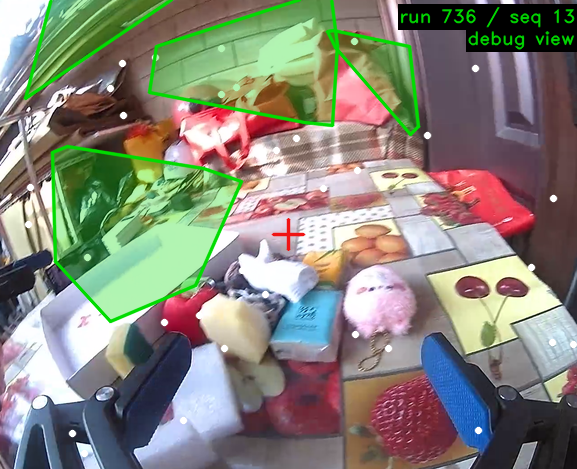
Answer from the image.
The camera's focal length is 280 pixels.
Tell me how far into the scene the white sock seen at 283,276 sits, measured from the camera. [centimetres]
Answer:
about 24.9 cm
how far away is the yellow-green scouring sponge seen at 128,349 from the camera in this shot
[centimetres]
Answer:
about 19.9 cm
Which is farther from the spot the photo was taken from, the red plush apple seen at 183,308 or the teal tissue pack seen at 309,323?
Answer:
the red plush apple
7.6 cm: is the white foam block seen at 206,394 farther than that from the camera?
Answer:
yes
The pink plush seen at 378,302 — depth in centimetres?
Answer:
about 21.1 cm
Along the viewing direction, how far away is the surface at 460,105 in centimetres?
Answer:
about 67.4 cm
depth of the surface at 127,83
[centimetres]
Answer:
about 114.0 cm
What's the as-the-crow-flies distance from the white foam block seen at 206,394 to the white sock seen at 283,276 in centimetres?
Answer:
about 12.4 cm
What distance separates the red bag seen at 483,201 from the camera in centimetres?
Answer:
about 59.7 cm
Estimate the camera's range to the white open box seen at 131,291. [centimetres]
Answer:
about 39.0 cm
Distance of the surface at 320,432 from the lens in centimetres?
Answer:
about 15.6 cm
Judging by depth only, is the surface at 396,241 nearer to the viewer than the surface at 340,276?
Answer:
no
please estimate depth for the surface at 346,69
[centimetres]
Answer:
about 73.9 cm
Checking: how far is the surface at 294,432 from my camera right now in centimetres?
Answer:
about 16.0 cm
